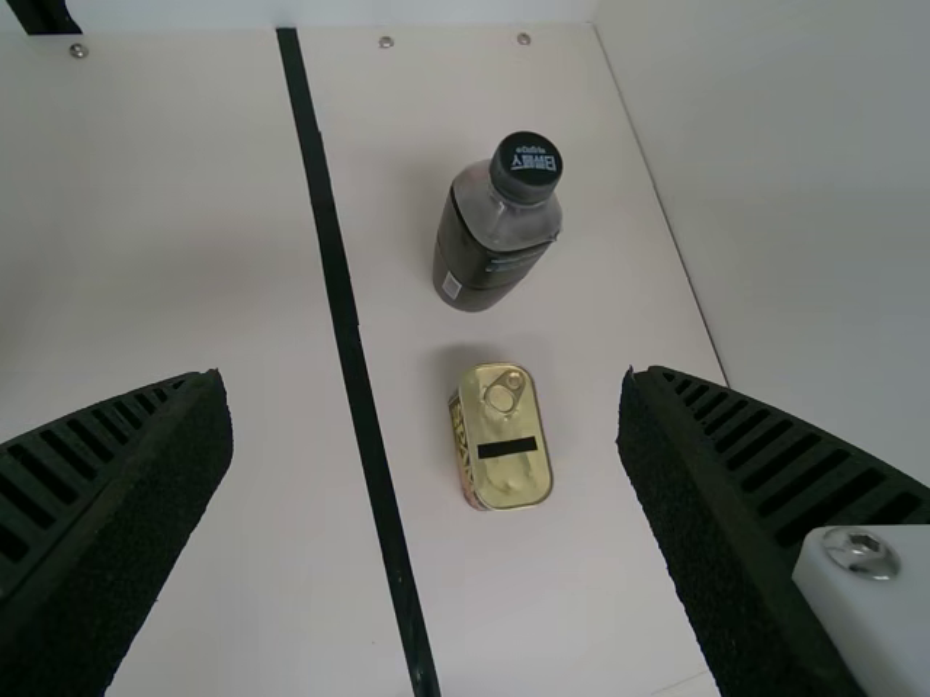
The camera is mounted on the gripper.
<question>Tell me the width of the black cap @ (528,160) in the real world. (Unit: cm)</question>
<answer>approx. 3.8 cm</answer>
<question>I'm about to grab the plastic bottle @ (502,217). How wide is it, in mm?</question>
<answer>approx. 73 mm</answer>
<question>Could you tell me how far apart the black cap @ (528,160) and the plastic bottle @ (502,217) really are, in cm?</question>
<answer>approx. 3.7 cm</answer>
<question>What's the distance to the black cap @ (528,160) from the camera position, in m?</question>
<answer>approx. 0.323 m</answer>
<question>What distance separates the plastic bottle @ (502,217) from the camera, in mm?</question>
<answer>approx. 343 mm</answer>
